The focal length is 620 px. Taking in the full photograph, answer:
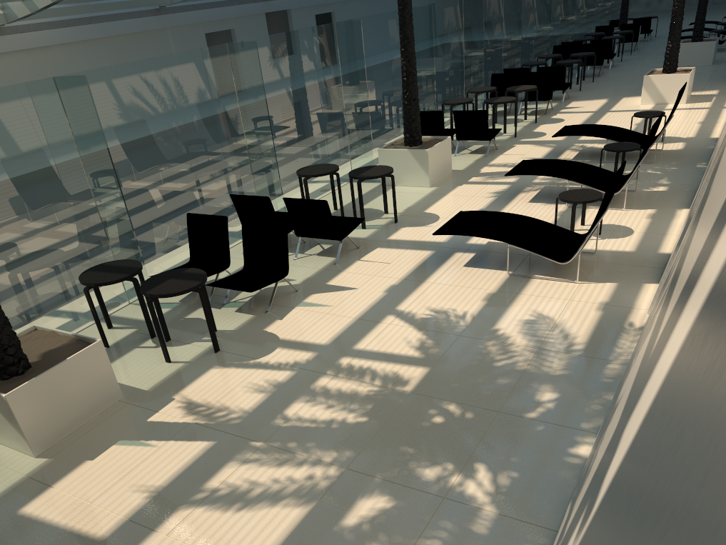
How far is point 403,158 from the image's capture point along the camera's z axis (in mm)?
11586

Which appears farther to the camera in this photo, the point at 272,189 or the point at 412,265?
the point at 272,189

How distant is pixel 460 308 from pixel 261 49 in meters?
5.35

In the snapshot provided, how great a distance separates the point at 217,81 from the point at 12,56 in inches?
509

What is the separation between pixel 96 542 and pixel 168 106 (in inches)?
232

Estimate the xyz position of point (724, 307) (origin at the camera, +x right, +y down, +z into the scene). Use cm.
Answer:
(34, 3, 60)

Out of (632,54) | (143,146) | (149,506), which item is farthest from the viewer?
(632,54)

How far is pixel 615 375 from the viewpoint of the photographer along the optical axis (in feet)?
17.8

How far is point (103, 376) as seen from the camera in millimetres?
5739

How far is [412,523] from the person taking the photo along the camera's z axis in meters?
4.01

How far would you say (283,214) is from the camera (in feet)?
32.1

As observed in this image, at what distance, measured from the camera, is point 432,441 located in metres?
4.84

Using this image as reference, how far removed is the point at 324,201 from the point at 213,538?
503cm

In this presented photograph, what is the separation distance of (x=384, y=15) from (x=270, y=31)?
1958 centimetres

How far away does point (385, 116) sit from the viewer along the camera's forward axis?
43.9ft

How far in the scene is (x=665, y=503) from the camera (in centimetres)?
43

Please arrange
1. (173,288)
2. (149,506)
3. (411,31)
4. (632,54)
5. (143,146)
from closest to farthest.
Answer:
1. (149,506)
2. (173,288)
3. (143,146)
4. (411,31)
5. (632,54)

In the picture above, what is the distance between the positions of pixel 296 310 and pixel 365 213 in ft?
11.6

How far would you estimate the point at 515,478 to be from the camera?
171 inches

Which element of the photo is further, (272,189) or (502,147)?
(502,147)

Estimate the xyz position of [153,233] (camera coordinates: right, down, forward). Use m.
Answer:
(-2.74, -0.49, 8.37)

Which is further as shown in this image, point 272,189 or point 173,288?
point 272,189

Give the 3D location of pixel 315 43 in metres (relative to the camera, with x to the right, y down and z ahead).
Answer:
(-0.79, -3.69, 11.10)
